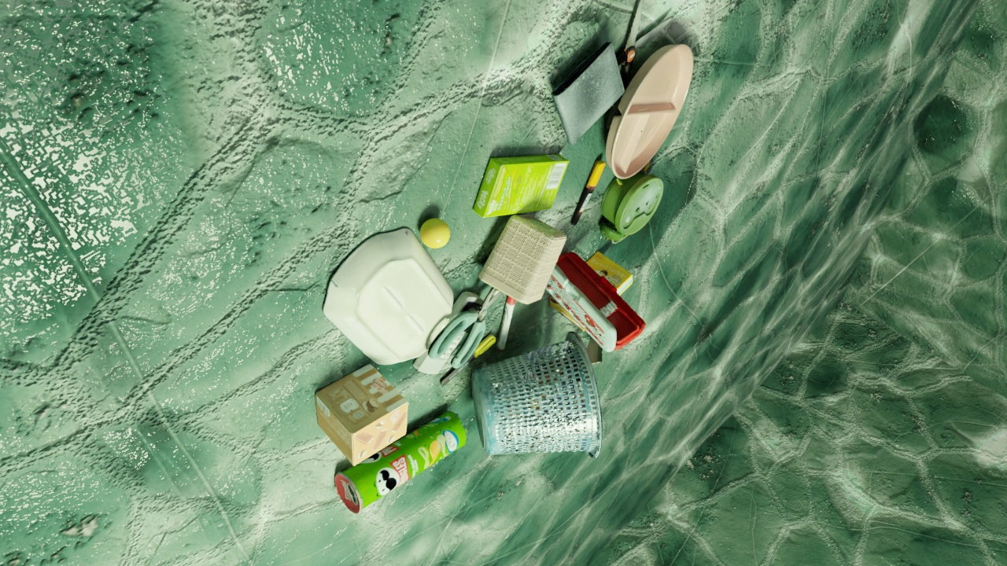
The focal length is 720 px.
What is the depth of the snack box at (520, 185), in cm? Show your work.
Edges: (473, 209), (567, 160)
Physical size across the line of sight ≈ 15.6 cm
Size in the image = √((567 - 473)² + (209 - 160)²) = 106 px
Distance = focal length · physical size / size in the image = 720 · 15.6 / 106 = 106.0 cm
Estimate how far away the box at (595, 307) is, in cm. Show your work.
Edges: (556, 262), (633, 339)
Physical size across the line of sight ≈ 18.3 cm
Size in the image = √((633 - 556)² + (339 - 262)²) = 109 px
Distance = focal length · physical size / size in the image = 720 · 18.3 / 109 = 120.9 cm
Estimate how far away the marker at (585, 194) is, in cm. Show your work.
Edges: (601, 159), (572, 225)
Physical size across the line of sight ≈ 12.1 cm
Size in the image = √((601 - 572)² + (225 - 159)²) = 72 px
Distance = focal length · physical size / size in the image = 720 · 12.1 / 72 = 121.0 cm
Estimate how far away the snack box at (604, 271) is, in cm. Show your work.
Edges: (617, 263), (565, 317)
Physical size across the line of sight ≈ 14.0 cm
Size in the image = √((617 - 565)² + (317 - 263)²) = 75 px
Distance = focal length · physical size / size in the image = 720 · 14.0 / 75 = 134.4 cm
